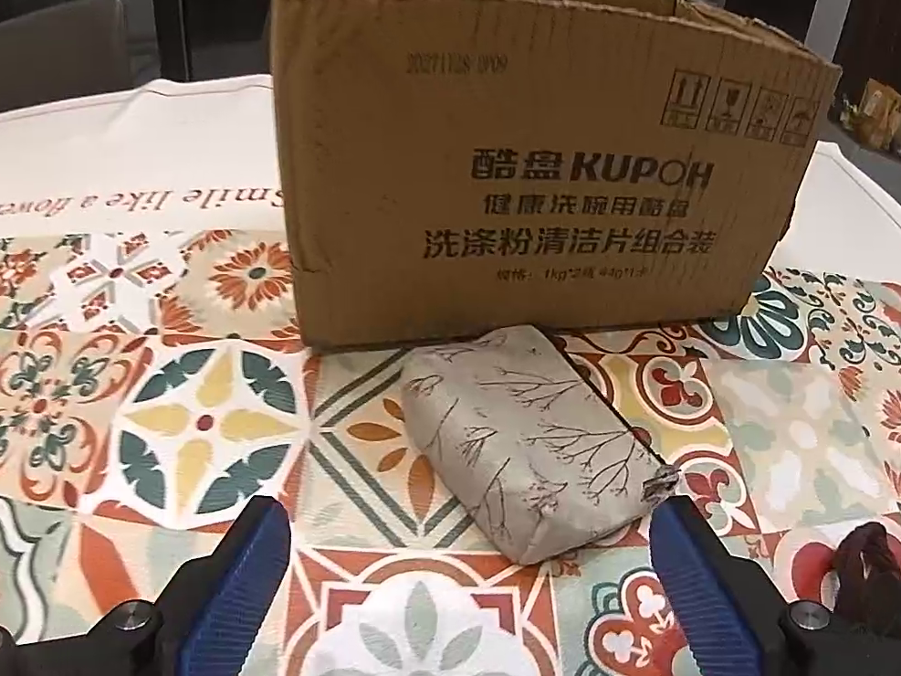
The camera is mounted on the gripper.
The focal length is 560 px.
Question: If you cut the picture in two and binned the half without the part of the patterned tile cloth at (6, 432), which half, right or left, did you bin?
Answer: right

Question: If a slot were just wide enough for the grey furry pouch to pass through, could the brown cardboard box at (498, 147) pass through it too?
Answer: no

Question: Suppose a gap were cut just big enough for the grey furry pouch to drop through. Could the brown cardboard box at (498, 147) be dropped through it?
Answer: no

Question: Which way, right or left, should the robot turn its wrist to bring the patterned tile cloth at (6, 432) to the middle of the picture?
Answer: left

